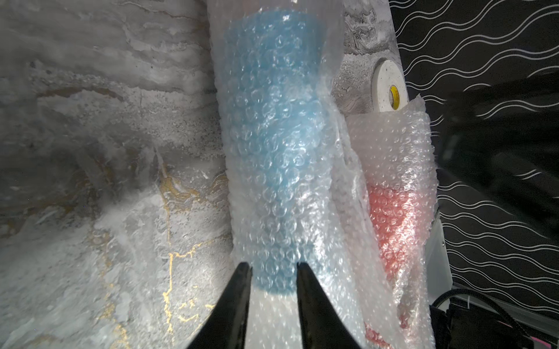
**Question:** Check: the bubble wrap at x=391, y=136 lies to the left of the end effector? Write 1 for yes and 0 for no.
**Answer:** 0

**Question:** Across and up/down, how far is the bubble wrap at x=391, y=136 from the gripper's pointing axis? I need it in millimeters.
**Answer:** 125 right, then 21 up

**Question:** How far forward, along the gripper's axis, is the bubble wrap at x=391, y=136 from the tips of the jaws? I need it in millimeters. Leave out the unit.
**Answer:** 141

